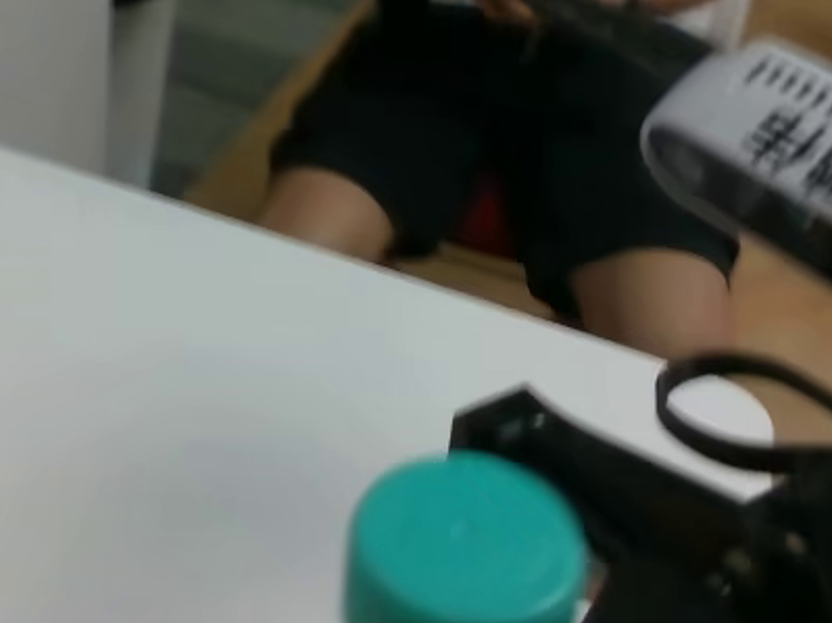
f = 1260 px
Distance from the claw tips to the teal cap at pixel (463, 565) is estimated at 0.03 m.
